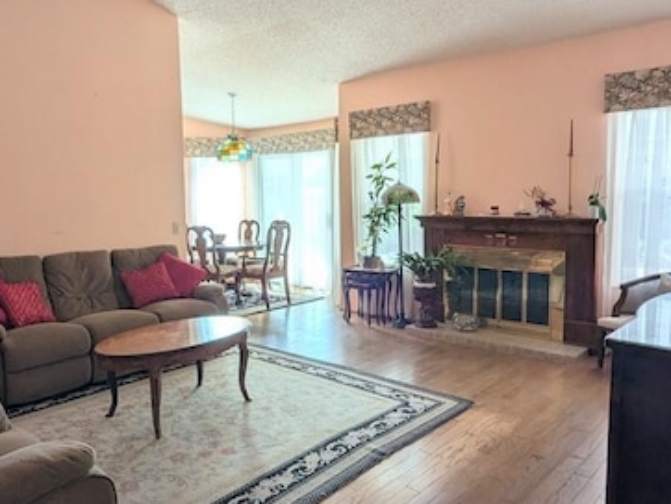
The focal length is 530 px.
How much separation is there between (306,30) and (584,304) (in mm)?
3436

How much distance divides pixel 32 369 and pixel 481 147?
4369 millimetres

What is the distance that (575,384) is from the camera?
13.1 ft

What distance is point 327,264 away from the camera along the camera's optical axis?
826cm

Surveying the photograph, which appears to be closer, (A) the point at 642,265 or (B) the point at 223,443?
(B) the point at 223,443

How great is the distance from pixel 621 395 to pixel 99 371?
3252 millimetres

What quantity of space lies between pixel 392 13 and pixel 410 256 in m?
2.28

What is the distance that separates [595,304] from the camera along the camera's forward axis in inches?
190

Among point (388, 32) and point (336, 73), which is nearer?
point (388, 32)

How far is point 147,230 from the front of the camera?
4.84m

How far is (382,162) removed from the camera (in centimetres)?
606

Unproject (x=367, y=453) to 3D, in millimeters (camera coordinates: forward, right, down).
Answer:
(2814, 148, 1034)

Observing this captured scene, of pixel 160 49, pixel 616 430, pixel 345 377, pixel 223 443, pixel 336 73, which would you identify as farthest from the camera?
pixel 336 73

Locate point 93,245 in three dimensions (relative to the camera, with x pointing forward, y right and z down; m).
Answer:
(4.38, -2.09, -0.06)

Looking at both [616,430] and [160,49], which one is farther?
[160,49]

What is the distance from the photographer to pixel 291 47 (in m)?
5.27

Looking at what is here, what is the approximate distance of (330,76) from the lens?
6142 mm

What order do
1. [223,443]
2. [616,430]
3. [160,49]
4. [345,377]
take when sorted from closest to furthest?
[616,430] → [223,443] → [345,377] → [160,49]

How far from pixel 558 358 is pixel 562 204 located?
137 centimetres

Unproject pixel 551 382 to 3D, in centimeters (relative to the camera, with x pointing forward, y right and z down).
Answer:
(403, 150, 92)

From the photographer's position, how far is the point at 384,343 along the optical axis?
5.01m

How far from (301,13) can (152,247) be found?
2450mm

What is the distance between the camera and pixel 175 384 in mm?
3744
